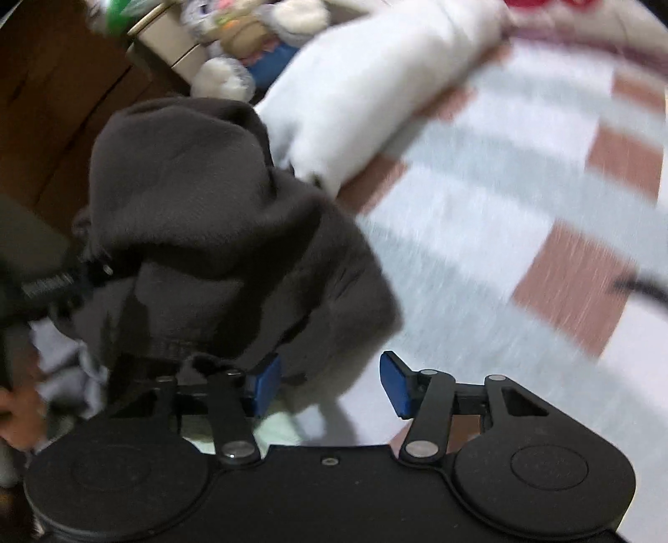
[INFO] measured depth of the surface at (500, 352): 15.0 centimeters
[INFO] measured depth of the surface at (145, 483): 4.2 centimeters
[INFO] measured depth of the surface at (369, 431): 16.9 centimeters
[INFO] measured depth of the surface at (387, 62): 22.3 centimeters
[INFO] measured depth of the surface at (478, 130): 22.8 centimeters
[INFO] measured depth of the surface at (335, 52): 26.1 centimeters
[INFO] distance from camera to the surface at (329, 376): 20.0 centimeters
